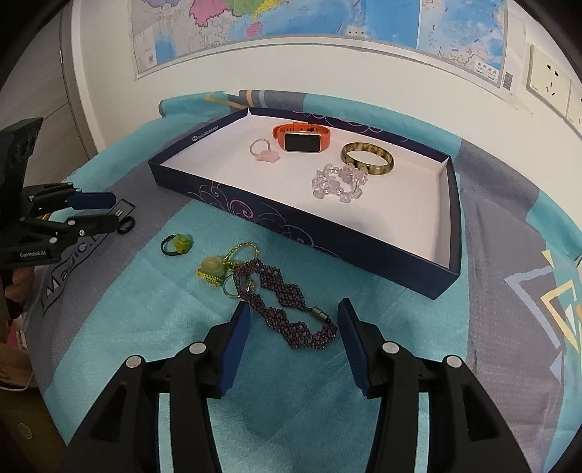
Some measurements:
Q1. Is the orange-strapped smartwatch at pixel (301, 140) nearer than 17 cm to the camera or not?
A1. no

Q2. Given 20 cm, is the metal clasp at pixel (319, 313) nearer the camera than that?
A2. yes

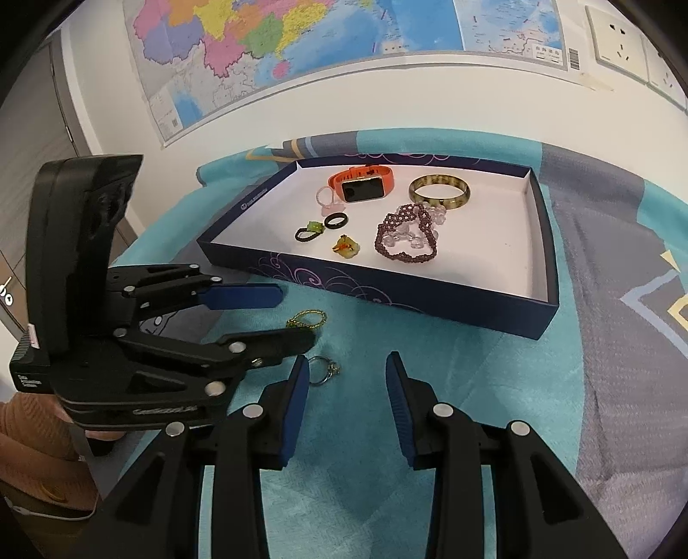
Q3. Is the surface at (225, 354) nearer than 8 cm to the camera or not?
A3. no

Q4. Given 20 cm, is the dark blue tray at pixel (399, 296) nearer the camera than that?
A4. yes

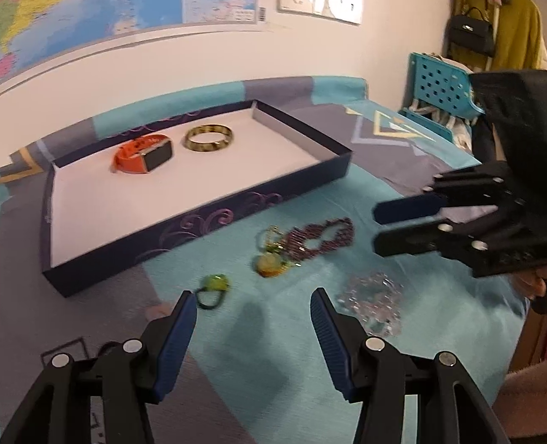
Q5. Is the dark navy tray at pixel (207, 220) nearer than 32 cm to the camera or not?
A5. yes

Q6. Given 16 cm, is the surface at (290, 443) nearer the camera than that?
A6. yes

